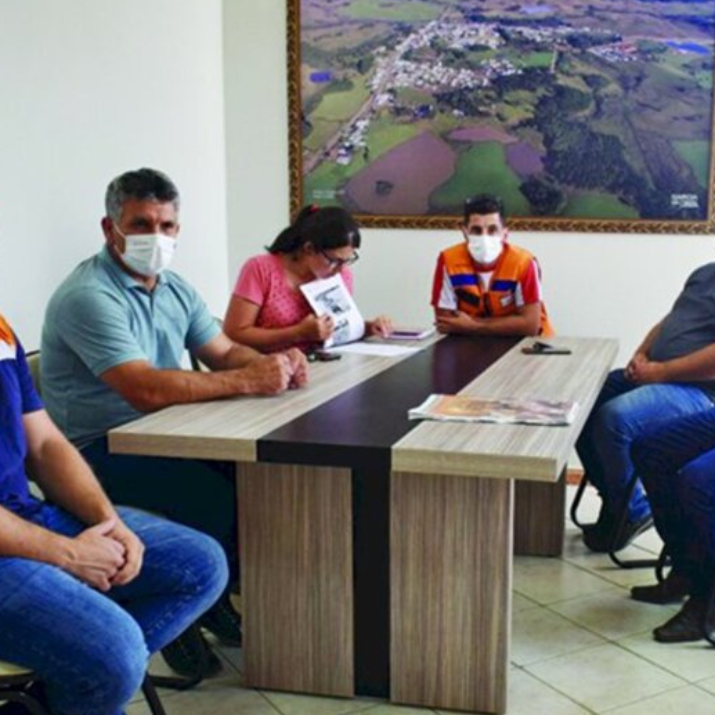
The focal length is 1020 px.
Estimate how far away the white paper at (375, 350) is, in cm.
333.7
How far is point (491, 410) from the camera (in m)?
2.39
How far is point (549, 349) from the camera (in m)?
3.41
